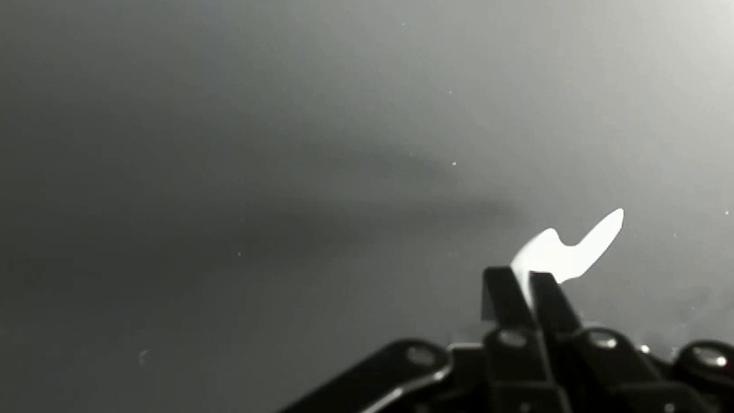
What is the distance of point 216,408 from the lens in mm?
312

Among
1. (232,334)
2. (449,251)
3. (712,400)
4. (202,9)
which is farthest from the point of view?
(449,251)

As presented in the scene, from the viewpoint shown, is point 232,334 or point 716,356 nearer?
point 716,356

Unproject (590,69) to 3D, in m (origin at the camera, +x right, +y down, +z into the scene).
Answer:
(0.114, -0.070, 0.330)

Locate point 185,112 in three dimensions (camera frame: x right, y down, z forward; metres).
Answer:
(-0.075, -0.039, 0.279)

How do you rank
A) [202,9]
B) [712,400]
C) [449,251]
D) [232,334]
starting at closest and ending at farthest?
[712,400]
[202,9]
[232,334]
[449,251]

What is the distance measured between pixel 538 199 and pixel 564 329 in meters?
0.21

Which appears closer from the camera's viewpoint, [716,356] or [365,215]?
[716,356]

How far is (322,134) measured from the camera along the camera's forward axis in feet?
0.98

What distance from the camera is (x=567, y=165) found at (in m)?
0.34

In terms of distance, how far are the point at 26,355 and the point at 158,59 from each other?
13.7 centimetres

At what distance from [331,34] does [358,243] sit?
9.7 centimetres

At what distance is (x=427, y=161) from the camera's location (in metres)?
0.32

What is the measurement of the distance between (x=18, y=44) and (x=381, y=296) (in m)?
0.19

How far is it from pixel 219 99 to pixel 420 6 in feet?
0.32

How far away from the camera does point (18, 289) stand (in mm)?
276

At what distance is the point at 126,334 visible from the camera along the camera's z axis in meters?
0.29

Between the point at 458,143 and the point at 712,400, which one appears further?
the point at 458,143

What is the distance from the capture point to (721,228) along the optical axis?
1.243 feet

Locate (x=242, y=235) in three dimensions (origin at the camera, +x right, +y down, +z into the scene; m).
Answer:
(-0.056, 0.013, 0.298)

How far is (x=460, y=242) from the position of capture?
33.1 cm

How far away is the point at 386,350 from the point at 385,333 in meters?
0.21

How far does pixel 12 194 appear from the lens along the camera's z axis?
26.8 cm
